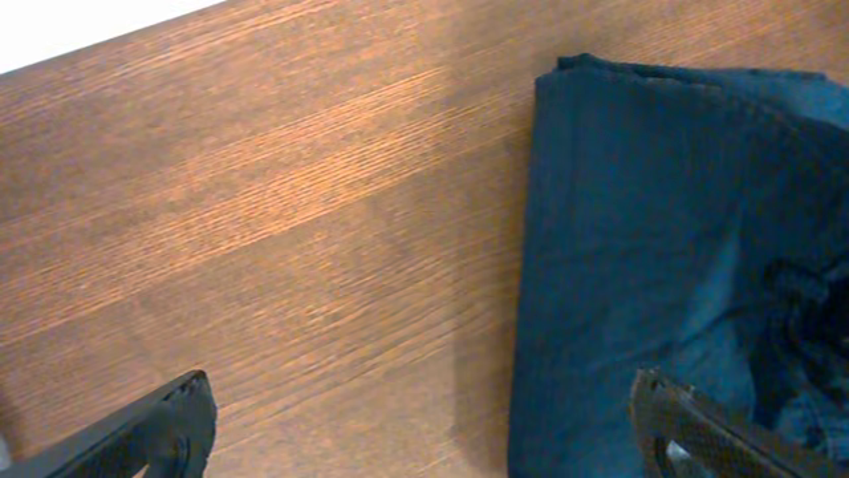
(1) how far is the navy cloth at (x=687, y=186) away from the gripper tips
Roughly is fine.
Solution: Something like 10 in.
